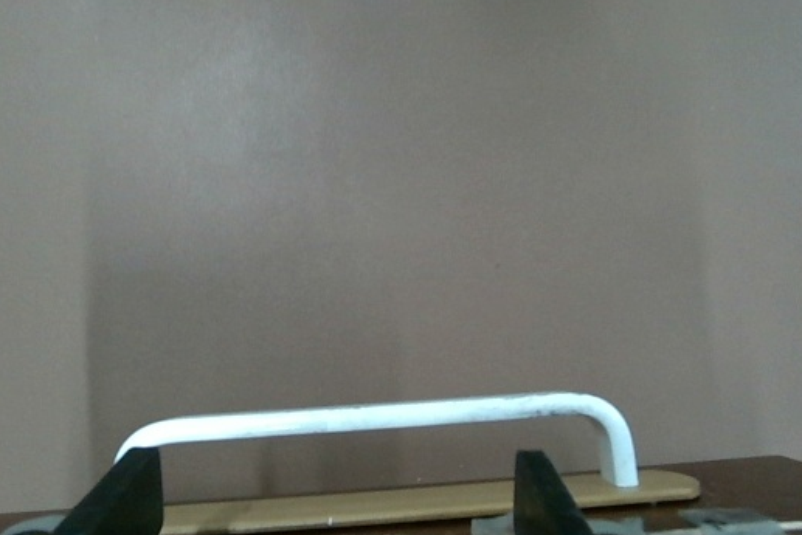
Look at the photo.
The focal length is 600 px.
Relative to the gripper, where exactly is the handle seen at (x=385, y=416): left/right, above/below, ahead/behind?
0.014 m to the right / 0.002 m up / 0.046 m forward

